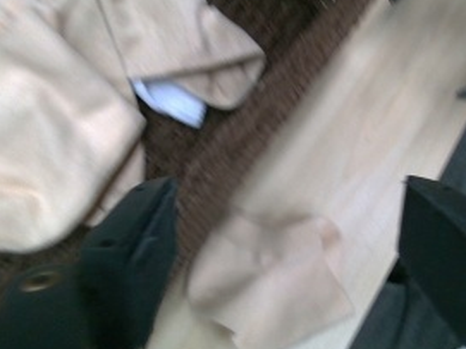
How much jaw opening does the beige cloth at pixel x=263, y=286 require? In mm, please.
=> Around 115 millimetres
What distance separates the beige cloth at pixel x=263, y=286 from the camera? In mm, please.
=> Around 259 millimetres
